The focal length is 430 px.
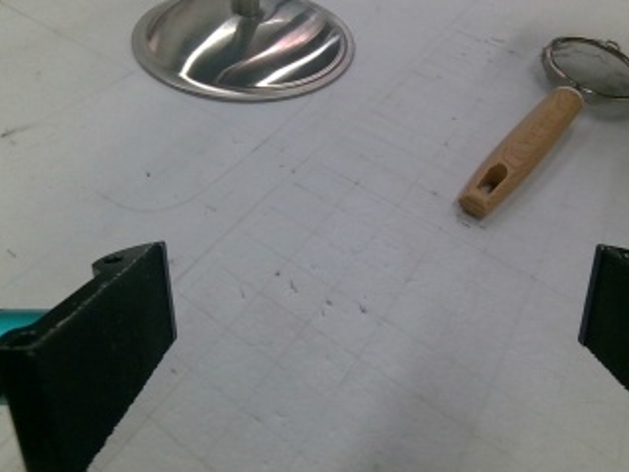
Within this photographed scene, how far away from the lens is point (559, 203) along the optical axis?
22.5 centimetres

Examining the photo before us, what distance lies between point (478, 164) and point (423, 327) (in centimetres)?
11.4

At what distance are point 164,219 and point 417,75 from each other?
19.9 cm

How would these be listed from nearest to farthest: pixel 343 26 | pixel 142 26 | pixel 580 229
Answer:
pixel 580 229
pixel 142 26
pixel 343 26

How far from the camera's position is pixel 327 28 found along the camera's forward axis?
1.012ft

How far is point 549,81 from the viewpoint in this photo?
1.000 ft

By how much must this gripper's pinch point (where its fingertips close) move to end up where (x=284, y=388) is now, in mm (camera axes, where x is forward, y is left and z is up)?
(40, 26, -47)

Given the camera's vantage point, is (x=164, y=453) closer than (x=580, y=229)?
Yes

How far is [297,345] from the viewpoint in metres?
0.164

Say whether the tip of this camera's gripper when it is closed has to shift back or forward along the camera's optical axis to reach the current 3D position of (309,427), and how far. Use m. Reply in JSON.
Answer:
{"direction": "forward", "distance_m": 0.033}

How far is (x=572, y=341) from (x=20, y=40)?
0.356 meters

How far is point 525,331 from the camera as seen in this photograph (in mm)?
175

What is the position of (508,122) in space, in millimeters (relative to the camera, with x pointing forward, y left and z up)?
(268, -125, 73)

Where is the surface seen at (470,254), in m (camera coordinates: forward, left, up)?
(0.198, -0.074, -0.009)

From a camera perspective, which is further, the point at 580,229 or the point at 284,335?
the point at 580,229

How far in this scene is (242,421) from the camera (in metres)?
0.145

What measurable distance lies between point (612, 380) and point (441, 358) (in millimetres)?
70

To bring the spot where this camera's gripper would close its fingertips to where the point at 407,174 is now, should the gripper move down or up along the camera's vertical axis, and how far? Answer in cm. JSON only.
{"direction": "up", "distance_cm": 4.1}

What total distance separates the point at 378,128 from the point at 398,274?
0.103m

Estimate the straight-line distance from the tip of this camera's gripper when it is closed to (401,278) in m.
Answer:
0.078

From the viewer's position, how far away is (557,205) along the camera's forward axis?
224 mm

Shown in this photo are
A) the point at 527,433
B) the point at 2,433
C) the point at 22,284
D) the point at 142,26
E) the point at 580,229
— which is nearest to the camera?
the point at 2,433

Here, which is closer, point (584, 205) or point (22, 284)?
point (22, 284)

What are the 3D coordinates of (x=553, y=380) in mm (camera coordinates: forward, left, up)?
(162, -94, -57)

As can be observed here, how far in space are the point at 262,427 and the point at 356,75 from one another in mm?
228

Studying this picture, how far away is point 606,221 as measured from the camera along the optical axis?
220 millimetres

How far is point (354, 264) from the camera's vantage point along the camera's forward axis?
0.622ft
